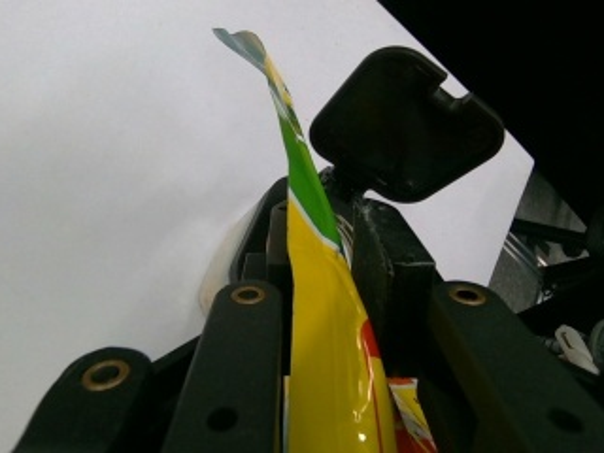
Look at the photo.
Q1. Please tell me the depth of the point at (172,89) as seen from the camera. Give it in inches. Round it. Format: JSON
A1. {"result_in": 11}

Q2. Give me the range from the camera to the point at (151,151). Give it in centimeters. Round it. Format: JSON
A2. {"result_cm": 27}

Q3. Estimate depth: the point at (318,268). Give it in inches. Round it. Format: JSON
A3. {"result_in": 4}

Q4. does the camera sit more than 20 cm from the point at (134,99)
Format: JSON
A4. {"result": true}

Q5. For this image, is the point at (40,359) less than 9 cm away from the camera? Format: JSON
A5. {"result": false}

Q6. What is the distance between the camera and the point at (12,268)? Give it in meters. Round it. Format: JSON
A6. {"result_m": 0.22}

